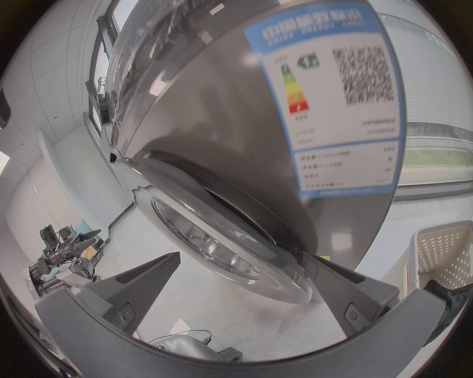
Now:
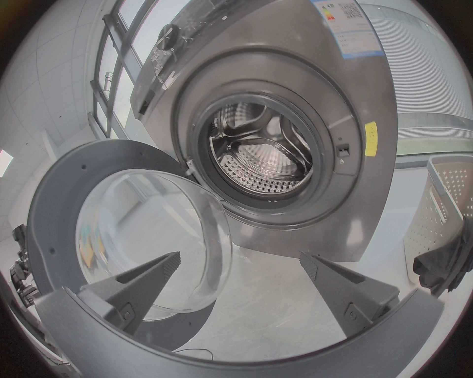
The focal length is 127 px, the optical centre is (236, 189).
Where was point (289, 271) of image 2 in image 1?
[258, 301]
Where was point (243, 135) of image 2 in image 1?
hidden
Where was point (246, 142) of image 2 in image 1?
hidden
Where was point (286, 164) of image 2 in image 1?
hidden
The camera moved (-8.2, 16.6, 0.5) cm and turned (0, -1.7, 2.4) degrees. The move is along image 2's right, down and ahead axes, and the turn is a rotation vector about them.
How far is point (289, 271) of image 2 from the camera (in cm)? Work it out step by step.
Same point in image 1: (258, 301)
Lens distortion: too large to triangulate
Estimated depth: about 45.1 cm
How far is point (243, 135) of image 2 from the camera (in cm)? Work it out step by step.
Same point in image 1: hidden, so can't triangulate
Estimated depth: about 54.7 cm
